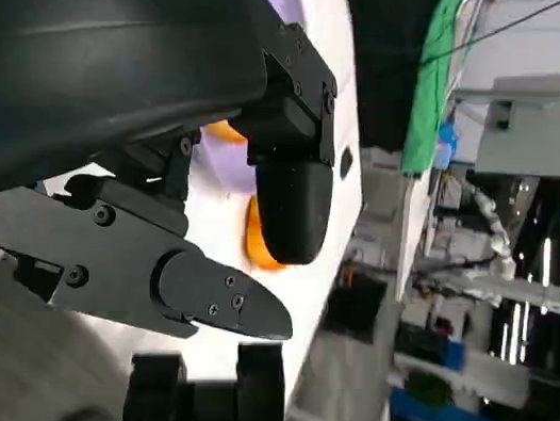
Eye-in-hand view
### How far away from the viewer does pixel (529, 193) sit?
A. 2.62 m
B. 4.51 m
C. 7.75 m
B

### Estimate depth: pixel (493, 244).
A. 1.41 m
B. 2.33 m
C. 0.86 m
B

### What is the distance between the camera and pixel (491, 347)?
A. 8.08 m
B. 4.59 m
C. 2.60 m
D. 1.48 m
B

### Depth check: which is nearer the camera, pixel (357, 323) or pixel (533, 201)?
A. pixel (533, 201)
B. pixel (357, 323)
B

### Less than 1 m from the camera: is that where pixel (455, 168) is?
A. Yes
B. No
B

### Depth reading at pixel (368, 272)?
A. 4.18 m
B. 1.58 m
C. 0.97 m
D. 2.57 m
D

